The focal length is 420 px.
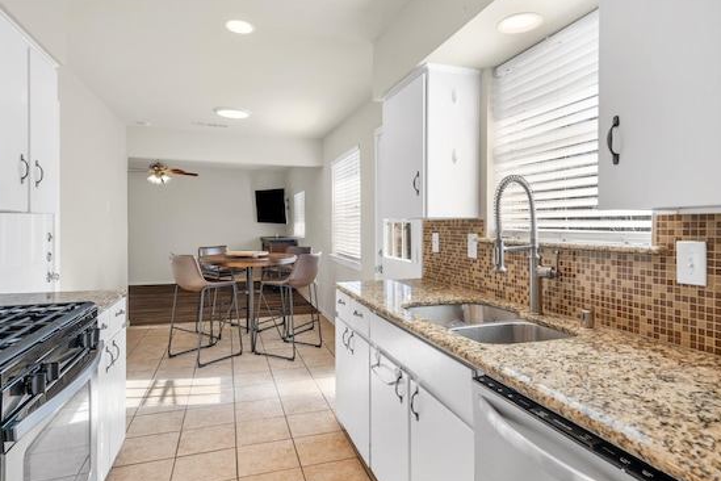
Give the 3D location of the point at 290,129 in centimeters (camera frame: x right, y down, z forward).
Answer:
(-89, -144, 548)

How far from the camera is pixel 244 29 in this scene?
2.65m

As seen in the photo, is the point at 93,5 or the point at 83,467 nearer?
the point at 83,467

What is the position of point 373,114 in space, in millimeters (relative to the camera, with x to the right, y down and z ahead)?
(132, -1210, 4052)

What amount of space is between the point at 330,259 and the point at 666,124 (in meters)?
4.94

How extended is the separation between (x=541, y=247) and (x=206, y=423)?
7.67 feet

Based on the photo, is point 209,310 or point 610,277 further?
point 209,310

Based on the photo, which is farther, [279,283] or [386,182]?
[279,283]

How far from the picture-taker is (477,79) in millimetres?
2231

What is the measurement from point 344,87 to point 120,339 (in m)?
2.66

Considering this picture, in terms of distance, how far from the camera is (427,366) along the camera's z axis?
1441 millimetres

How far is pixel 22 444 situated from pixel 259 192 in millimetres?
8092

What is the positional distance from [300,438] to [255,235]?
281 inches

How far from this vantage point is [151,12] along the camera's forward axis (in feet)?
8.14

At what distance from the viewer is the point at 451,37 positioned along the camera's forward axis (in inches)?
72.7

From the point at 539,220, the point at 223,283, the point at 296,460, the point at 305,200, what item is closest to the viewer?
the point at 539,220

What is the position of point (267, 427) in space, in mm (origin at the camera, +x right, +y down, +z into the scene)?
(-581, 1172, 2731)

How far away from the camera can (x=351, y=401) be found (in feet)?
7.69

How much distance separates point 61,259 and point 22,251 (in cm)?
95

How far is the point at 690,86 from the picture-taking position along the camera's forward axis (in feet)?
2.87

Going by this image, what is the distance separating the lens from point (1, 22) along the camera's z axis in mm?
1724

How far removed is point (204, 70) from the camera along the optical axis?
3.42 meters

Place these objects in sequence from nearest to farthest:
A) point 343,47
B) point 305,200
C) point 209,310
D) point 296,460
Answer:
1. point 296,460
2. point 343,47
3. point 209,310
4. point 305,200
